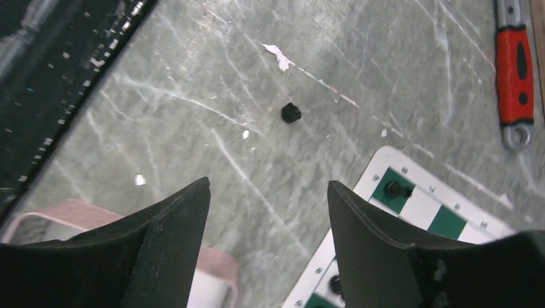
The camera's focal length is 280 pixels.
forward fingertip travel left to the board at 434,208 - 6.4 centimeters
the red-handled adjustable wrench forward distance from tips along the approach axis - 18.7 centimeters
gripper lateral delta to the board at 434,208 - right by 17.3 centimeters
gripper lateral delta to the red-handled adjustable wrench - right by 25.6 centimeters
